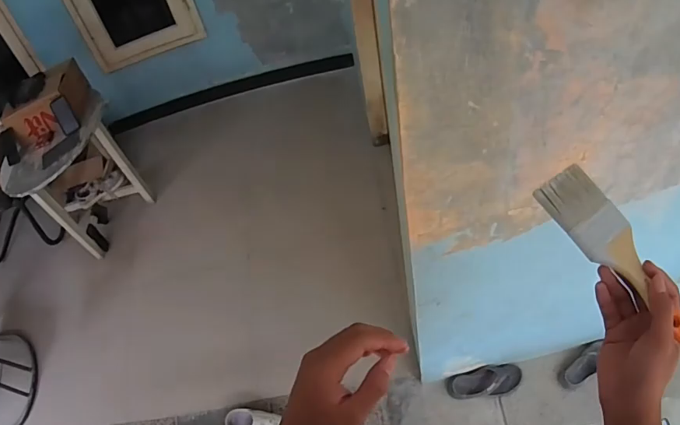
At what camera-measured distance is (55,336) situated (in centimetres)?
179.9

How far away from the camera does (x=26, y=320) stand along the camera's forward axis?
1.881 metres

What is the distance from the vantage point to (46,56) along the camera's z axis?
6.468 feet

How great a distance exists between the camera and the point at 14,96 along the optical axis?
170.1 centimetres

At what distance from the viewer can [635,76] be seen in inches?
21.05

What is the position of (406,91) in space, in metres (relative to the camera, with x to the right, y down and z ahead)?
(0.072, -0.140, 0.533)

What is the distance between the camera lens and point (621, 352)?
1.208 ft

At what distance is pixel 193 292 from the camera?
6.223 ft

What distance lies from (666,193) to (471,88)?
1.777ft

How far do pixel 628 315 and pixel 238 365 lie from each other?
155.8 cm

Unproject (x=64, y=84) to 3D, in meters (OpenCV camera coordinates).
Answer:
(-1.131, -0.562, 1.681)

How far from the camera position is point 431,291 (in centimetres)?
99.5

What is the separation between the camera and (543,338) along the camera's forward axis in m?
1.362

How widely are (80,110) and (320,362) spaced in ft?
5.861

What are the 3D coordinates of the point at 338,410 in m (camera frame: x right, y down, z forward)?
(-0.004, 0.165, 0.380)

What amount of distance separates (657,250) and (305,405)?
976mm
